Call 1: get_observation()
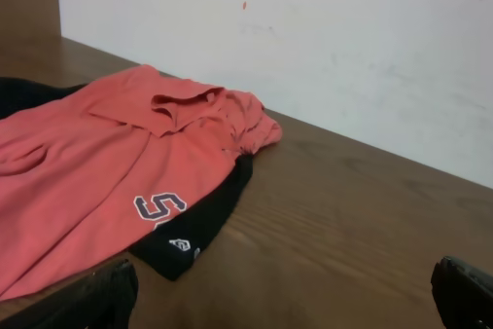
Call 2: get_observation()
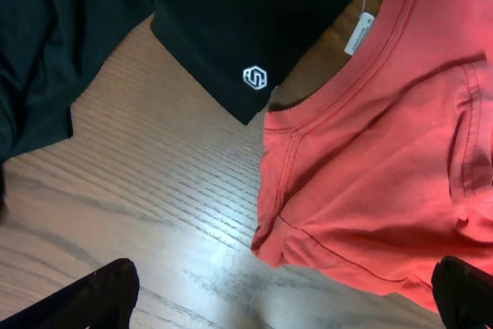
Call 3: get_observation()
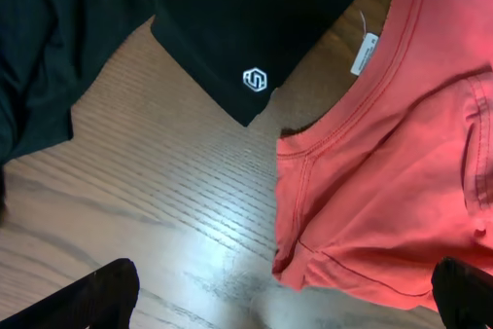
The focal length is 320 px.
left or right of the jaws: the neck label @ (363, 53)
Right.
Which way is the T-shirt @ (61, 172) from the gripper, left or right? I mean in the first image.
Left.
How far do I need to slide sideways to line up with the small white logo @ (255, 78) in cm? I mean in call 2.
Left 2.3 centimeters.
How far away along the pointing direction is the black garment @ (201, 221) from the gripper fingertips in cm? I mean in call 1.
19.1 centimeters.
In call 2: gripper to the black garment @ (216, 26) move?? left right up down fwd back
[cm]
Left 5.0 centimeters, up 6.0 centimeters, forward 17.6 centimeters.
